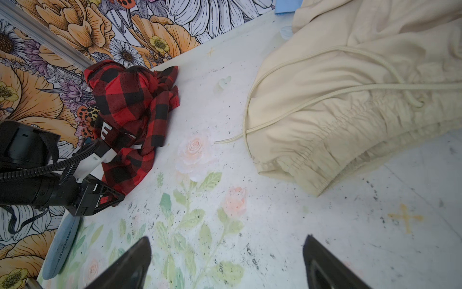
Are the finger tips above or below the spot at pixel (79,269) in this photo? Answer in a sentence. The finger tips appear above the spot at pixel (79,269) in the photo.
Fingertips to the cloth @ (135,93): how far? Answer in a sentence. Distance from the claw tips to the cloth @ (135,93) is estimated at 15.1 inches.
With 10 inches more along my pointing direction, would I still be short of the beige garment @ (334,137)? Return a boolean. False
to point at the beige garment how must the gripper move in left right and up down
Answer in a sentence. To face the beige garment head-on, the hand should translate 4.9 inches right and 0.7 inches up.
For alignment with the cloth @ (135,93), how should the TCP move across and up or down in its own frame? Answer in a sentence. The sideways and vertical offset from the gripper's axis to the cloth @ (135,93) is 8.0 inches left and 1.2 inches up.
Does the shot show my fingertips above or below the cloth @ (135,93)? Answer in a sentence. The fingertips appear below the cloth @ (135,93) in the shot.
